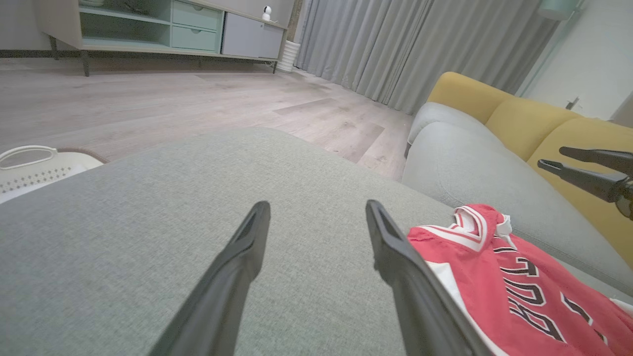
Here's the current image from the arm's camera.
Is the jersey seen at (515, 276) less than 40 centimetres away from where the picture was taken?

yes

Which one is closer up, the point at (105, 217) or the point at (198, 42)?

the point at (105, 217)

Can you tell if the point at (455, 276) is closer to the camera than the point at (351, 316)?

no

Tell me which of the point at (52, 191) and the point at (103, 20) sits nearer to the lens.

the point at (52, 191)

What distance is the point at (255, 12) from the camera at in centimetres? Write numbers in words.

two hundred forty-eight centimetres

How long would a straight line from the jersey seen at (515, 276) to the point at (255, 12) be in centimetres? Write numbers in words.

three hundred eight centimetres

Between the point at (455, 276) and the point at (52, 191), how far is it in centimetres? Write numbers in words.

forty-two centimetres

